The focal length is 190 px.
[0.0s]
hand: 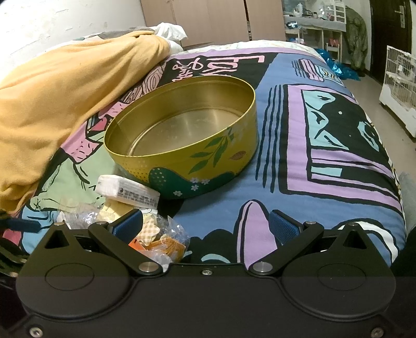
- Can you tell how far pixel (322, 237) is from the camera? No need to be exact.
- Estimated at 7cm.
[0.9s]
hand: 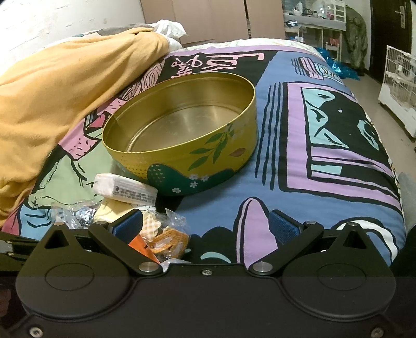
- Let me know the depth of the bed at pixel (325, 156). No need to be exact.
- 26cm from the camera.
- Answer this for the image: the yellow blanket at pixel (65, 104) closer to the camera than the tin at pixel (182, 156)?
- no
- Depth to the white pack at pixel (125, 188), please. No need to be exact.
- 21cm, roughly.
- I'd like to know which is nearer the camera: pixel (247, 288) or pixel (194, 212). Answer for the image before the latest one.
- Pixel (247, 288) is nearer.
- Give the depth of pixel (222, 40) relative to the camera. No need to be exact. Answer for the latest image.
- 186cm, roughly.
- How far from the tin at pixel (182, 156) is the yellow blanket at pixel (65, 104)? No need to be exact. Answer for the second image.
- It's about 50cm.
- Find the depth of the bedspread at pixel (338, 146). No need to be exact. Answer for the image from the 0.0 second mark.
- Somewhere near 27cm.
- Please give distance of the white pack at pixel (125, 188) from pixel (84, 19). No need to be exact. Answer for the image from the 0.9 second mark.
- roughly 171cm
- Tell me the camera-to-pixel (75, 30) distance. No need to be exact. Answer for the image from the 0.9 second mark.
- The camera is 98cm from pixel (75, 30).
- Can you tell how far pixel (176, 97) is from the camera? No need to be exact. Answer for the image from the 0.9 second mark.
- The depth is 43cm.
